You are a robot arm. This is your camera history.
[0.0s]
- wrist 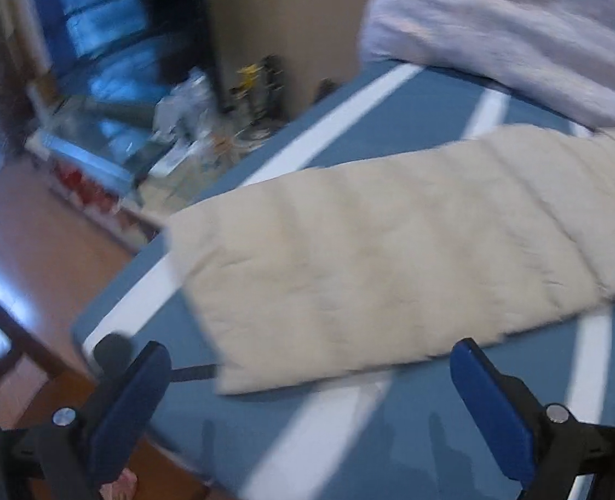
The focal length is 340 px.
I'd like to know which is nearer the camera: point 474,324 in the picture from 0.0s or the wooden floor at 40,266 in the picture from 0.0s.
Point 474,324 in the picture from 0.0s.
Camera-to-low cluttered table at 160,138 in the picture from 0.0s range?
~70.3 cm.
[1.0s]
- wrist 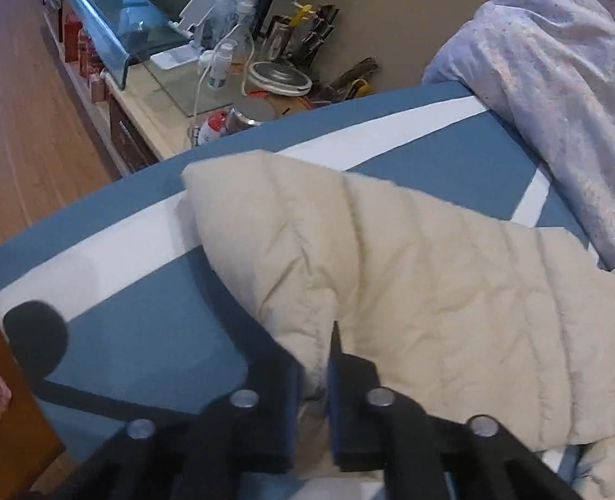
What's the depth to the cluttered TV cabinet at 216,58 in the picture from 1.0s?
~54.9 cm.
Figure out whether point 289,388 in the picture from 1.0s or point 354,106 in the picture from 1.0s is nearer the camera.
Point 289,388 in the picture from 1.0s.
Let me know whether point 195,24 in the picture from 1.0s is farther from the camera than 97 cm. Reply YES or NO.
NO.
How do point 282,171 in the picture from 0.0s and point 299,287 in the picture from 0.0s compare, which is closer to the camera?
Point 299,287 in the picture from 0.0s.
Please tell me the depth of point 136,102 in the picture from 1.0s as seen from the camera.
~64.5 cm.
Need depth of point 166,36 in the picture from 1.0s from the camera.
~66.9 cm.
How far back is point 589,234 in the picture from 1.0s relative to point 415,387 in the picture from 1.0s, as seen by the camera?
~22.0 cm.
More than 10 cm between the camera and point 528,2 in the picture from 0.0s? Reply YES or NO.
YES.
